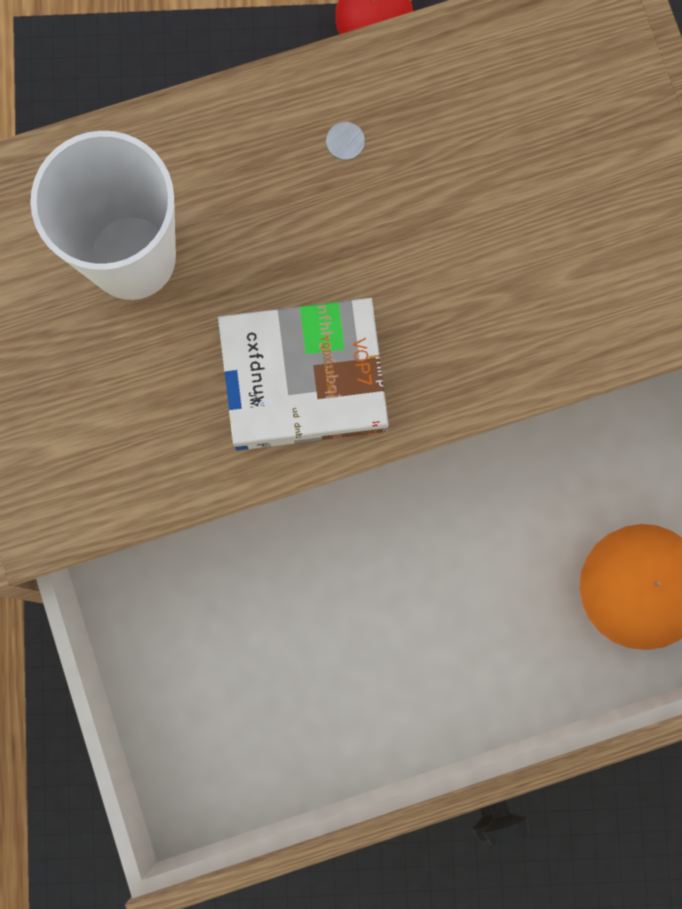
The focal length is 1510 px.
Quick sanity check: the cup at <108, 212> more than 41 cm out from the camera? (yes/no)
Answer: Yes.
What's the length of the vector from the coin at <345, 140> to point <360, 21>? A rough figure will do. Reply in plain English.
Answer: The estimated distance from point <360, 21> to the coin at <345, 140> is 60 cm.
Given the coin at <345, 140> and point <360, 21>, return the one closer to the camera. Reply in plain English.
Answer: In the depth comparison of the coin at <345, 140> and point <360, 21>, the closer one is the coin at <345, 140>.
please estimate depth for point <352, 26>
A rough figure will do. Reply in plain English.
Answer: The distance from the camera to point <352, 26> is 144 cm.
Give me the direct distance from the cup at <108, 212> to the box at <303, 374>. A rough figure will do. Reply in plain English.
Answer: The 3D distance between the cup at <108, 212> and the box at <303, 374> comes to 15 cm.
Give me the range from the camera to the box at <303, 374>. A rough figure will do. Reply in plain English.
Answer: The camera sees the box at <303, 374> at a depth of 84 cm.
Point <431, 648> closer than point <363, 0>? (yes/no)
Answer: Yes.
